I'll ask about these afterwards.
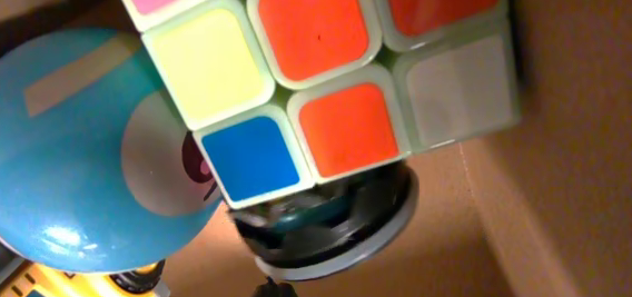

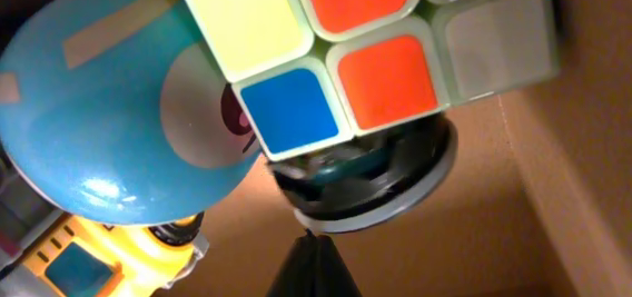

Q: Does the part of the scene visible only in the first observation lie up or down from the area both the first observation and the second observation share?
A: up
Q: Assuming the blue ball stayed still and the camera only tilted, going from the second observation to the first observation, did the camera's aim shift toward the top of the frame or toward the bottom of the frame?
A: toward the top of the frame
